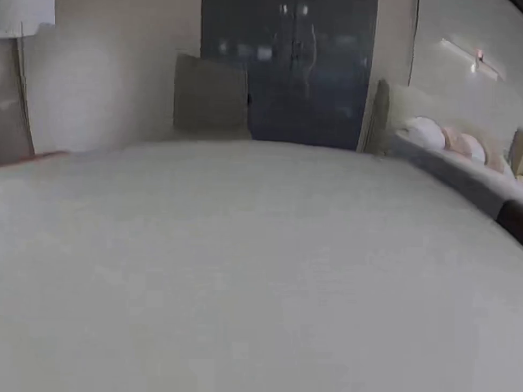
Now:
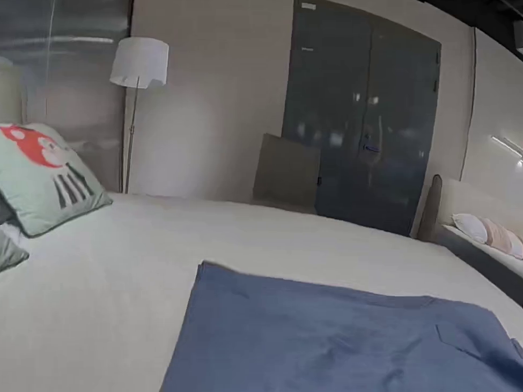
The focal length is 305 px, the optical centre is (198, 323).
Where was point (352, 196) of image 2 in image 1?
[289, 111]
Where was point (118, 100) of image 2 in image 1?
[10, 54]
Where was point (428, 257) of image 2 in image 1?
[395, 184]
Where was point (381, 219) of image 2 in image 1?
[324, 132]
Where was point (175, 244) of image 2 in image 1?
[46, 246]
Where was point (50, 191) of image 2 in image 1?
out of view
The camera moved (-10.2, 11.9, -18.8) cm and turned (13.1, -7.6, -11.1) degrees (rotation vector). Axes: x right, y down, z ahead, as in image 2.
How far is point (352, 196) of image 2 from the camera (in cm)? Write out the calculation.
Match in image 1: (289, 111)
Lens distortion: too large to triangulate
Estimated depth ≈ 241.1 cm
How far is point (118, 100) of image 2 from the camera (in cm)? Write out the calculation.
Match in image 1: (10, 54)
Lens distortion: too large to triangulate
Estimated depth ≈ 200.1 cm
